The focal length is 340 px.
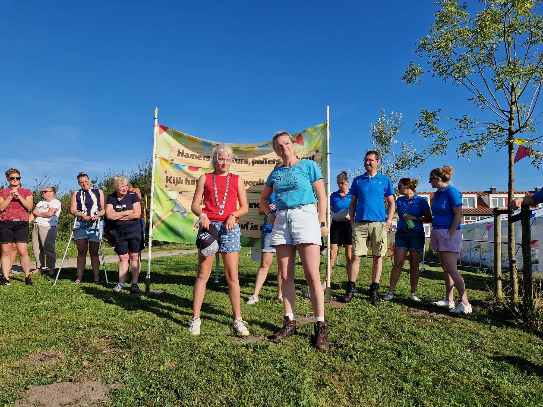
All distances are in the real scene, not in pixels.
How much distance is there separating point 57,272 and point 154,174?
12.7 ft

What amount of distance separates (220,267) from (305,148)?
4596mm

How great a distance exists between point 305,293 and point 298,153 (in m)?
2.32

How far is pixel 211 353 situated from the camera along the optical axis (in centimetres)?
292

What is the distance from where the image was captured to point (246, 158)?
6359mm

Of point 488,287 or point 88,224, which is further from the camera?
point 88,224

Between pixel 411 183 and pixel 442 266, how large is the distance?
1.66 metres

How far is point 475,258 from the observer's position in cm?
1324

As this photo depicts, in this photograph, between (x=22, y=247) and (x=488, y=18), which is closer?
(x=488, y=18)

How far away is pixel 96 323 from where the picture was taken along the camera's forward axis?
3748mm

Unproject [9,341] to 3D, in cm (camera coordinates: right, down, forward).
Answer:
(-240, 126, 315)

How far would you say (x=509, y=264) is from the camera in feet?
15.3

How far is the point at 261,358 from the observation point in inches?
112

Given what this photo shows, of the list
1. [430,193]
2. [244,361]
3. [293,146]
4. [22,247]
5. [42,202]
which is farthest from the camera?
[430,193]

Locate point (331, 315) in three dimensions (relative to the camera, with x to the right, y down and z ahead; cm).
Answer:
(74, 139, 427)

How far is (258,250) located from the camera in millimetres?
6469

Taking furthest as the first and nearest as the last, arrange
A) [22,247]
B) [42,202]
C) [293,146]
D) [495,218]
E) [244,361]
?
[42,202]
[22,247]
[495,218]
[293,146]
[244,361]

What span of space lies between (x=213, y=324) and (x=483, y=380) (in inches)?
99.6

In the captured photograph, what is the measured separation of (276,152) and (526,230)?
3241 millimetres

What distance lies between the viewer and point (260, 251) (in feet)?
20.4

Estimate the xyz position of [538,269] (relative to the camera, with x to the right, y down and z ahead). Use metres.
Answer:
(7.89, 1.95, 10.16)

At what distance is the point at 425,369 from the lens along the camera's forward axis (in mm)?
2713

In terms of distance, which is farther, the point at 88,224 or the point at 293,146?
the point at 88,224
